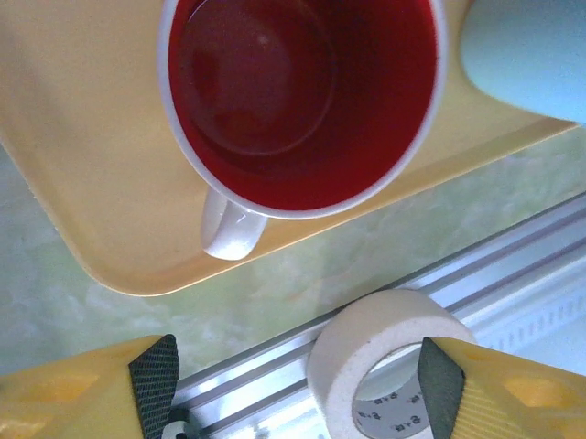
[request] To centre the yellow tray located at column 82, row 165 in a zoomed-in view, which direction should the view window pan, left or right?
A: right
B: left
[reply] B: left
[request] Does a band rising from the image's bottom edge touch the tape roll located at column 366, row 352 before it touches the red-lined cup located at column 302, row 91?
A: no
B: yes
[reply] B: yes
